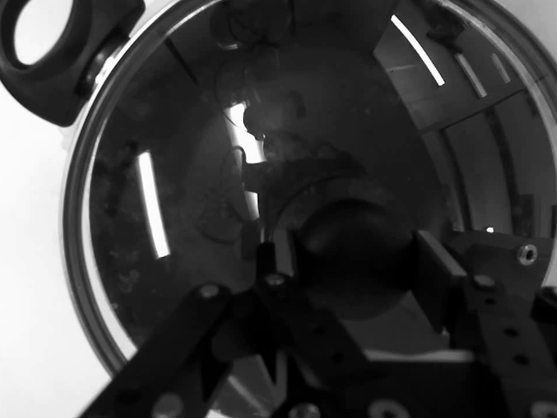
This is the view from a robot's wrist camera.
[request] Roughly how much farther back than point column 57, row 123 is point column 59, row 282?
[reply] 11.1cm.
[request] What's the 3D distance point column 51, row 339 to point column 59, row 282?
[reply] 5.1cm.
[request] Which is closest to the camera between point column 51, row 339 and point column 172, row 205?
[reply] Point column 172, row 205.
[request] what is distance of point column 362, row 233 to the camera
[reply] 15.4cm.
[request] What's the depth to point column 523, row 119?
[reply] 20.7cm.
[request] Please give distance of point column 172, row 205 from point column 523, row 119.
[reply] 17.5cm.
